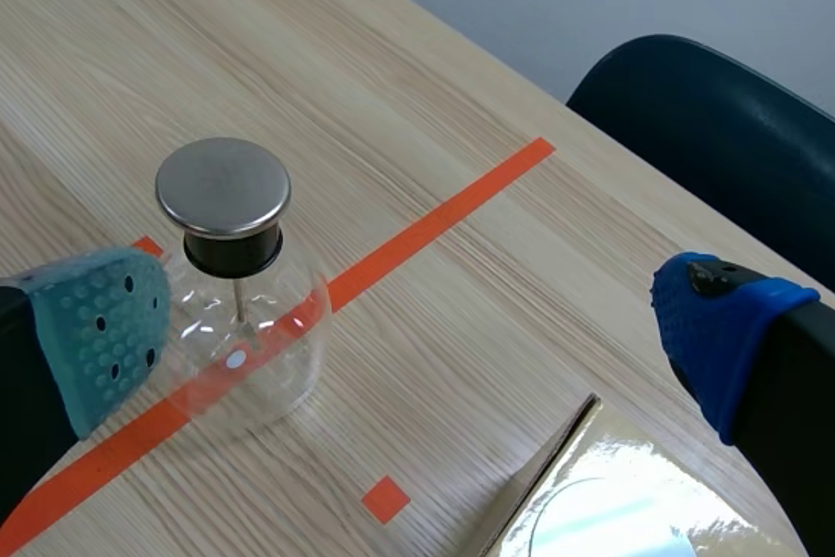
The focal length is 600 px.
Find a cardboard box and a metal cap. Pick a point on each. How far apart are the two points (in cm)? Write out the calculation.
Cardboard box: at (603, 537), depth ≈ 23.1 cm
Metal cap: at (221, 187), depth ≈ 22.5 cm
Offset in the image plane ≈ 20.0 cm
Depth offset = 23.1 − 22.5 = 0.6 cm
Straight-line distance = √(offset in the image plane² + depth offset²) = √(20.0² + 0.6²) = 20.0 cm
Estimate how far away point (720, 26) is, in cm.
120.5
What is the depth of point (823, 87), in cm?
140.3
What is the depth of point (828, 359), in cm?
7.4
